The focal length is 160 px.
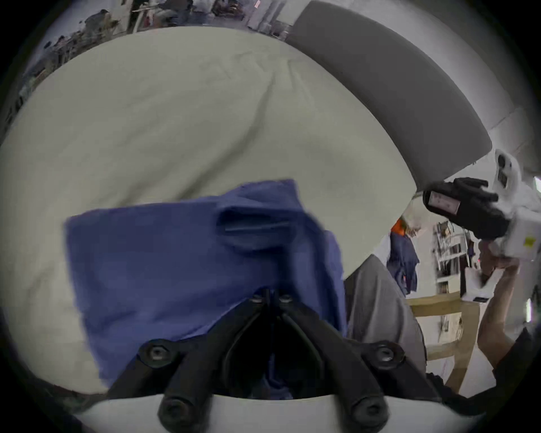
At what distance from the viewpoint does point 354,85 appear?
59.9 centimetres

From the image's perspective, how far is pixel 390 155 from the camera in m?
0.458

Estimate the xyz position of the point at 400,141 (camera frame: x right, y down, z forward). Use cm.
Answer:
(62.3, -36.3, 54.9)

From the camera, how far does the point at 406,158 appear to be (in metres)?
0.554

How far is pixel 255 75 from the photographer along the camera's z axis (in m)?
0.275

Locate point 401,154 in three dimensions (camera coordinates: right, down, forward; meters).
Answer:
(0.626, -0.302, 0.566)

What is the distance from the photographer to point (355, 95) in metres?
0.623

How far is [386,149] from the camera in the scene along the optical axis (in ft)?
1.517

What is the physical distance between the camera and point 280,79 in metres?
0.314

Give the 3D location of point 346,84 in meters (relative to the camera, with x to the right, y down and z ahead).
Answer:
(0.424, -0.744, 0.630)

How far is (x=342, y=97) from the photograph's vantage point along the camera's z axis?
46.1 centimetres

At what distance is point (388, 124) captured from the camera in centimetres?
56.1
